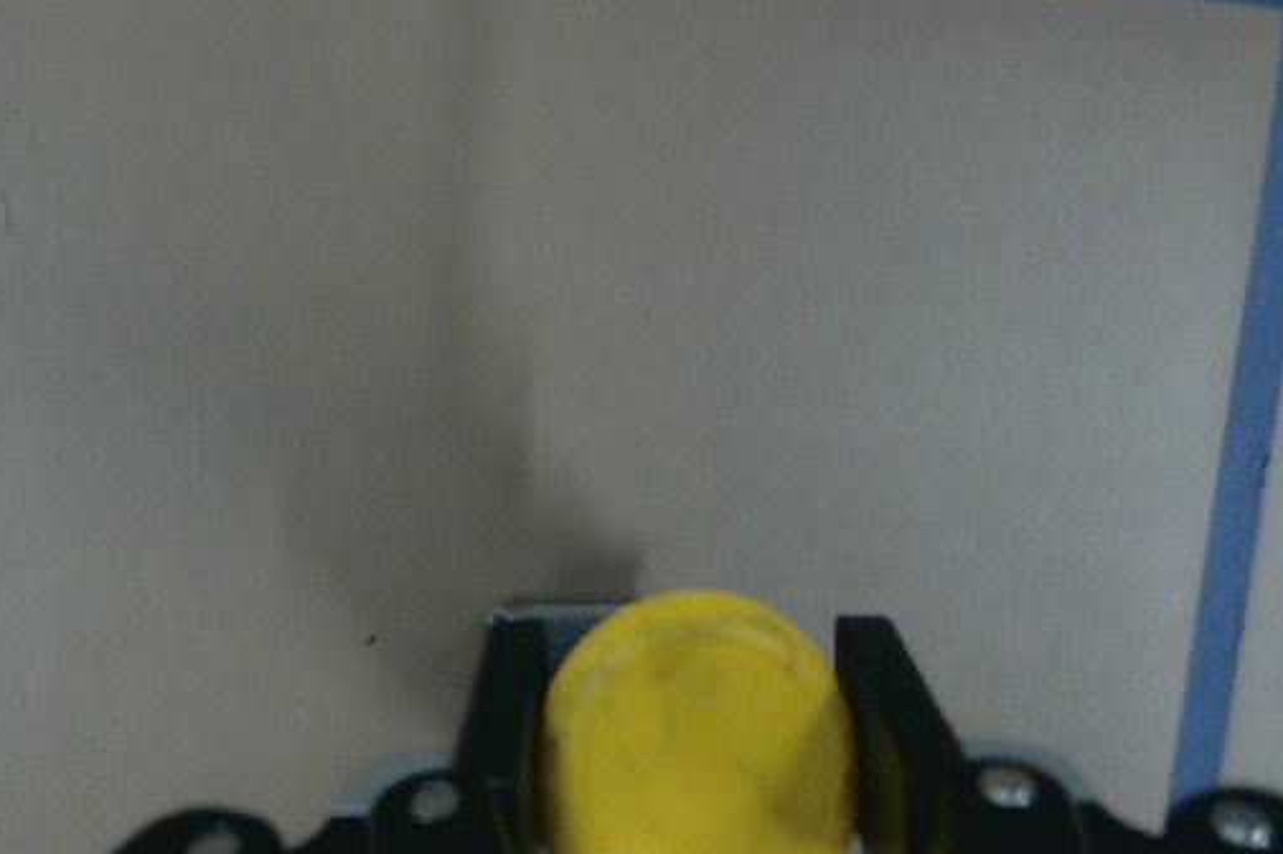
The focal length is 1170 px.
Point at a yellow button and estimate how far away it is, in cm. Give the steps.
Location: (699, 748)
Edge pixels: (544, 733), (849, 733)
Span in pixels = 849 - 544 = 305 px
Actual span ≈ 3.7 cm
Depth = focal length · actual span / span in pixels = 1170 · 3.7 / 305 = 14.2 cm
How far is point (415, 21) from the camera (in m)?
0.191
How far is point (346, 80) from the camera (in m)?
0.190
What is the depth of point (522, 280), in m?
0.198
